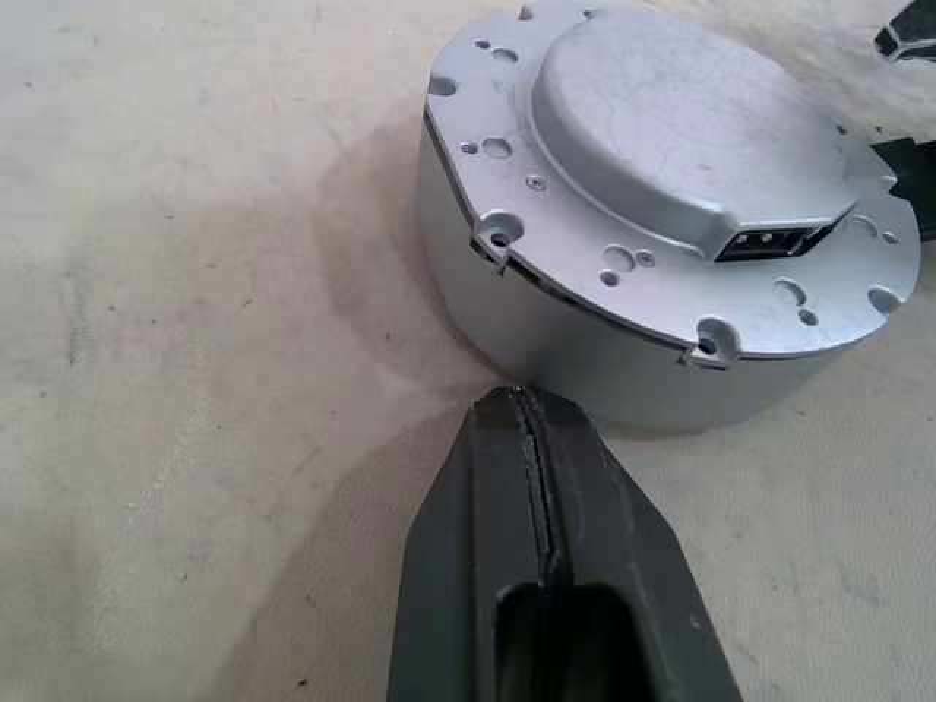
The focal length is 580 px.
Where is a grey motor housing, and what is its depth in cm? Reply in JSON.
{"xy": [661, 234], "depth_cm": 9.0}
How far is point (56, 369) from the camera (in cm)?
10.8
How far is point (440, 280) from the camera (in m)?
0.13
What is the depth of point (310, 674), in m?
0.08
